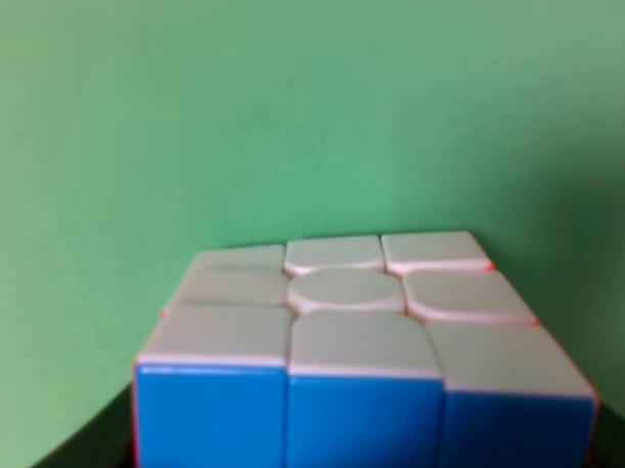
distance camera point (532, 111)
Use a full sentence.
In this image, the depth of point (532, 111) is roughly 15.1cm.

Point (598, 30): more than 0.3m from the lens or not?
no

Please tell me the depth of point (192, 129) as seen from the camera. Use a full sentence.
Measured from the camera, point (192, 129) is 15.0cm away.

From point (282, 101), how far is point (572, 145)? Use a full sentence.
A string stretched from point (282, 101) to point (572, 145) would measure 7.1cm.

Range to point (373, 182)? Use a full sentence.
Relative to the camera, point (373, 182) sits at a depth of 15.4cm.

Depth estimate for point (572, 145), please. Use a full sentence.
Looking through the camera, point (572, 145) is about 15.3cm away.

